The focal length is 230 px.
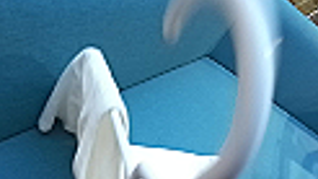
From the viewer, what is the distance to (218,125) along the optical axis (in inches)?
29.73

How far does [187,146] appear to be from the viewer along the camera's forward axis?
64.4 centimetres

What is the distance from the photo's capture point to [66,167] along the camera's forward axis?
1.500ft

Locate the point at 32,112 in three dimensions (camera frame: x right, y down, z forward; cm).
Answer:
(-24.5, 4.5, 44.5)

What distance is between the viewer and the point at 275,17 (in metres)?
0.852

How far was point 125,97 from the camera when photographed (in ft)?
2.070

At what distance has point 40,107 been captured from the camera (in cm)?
45.6

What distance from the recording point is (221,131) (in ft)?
2.439

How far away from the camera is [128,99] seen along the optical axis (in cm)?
63.1

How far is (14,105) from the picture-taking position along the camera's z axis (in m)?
0.405
